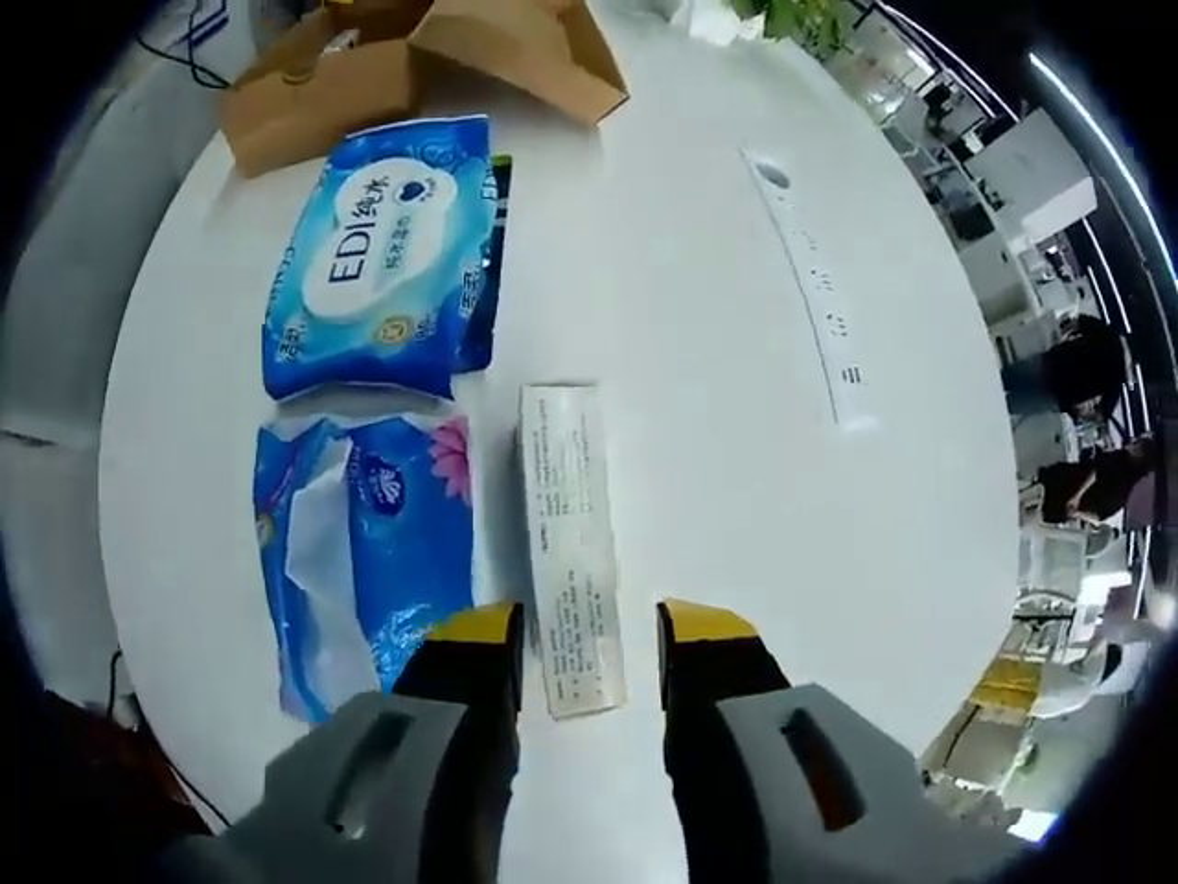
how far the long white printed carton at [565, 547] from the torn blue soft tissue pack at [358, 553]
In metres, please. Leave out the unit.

0.068

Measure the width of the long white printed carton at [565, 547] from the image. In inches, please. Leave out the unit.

1.1

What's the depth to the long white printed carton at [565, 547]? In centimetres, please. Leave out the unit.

11.9

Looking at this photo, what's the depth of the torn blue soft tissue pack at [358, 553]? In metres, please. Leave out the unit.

0.103

